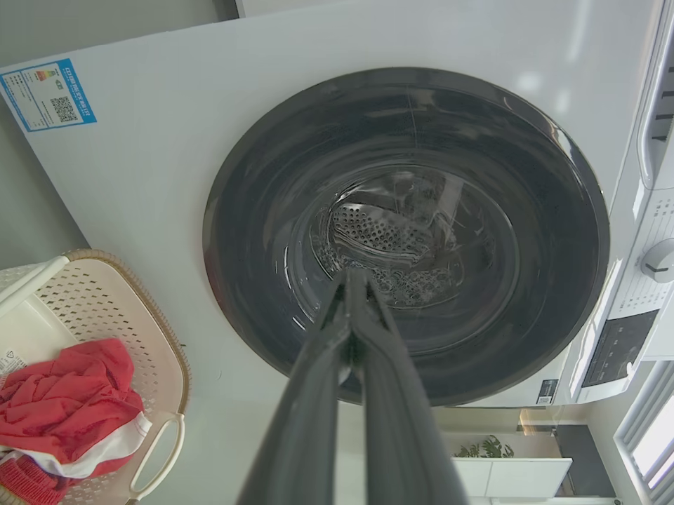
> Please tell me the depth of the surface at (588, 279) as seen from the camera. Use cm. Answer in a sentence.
I'd say 38.1 cm.
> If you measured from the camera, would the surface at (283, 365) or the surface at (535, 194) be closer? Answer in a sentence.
The surface at (535, 194) is closer.
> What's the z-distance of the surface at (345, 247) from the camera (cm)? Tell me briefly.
About 50.3 cm.
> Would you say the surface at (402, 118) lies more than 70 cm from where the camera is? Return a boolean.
false
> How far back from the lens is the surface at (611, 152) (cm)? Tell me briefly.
Approximately 33.6 cm.
